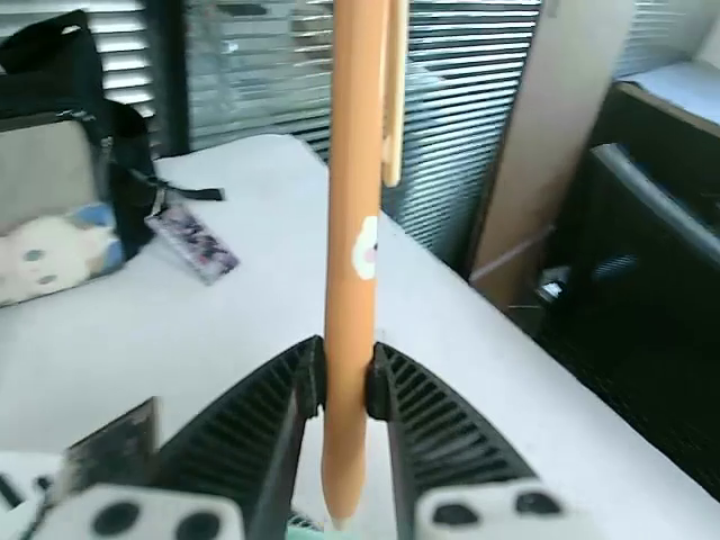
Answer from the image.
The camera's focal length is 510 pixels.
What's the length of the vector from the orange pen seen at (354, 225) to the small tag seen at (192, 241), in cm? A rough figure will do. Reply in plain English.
The Euclidean distance from the orange pen to the small tag measures 48 cm.
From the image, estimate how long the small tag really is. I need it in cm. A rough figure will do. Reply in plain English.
The overall length of the small tag works out to 10 cm.
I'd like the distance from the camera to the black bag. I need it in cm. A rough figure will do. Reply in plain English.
The camera is separated from the black bag by 42 cm.
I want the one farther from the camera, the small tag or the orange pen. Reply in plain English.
Of the small tag and the orange pen, the one with the larger depth is the small tag.
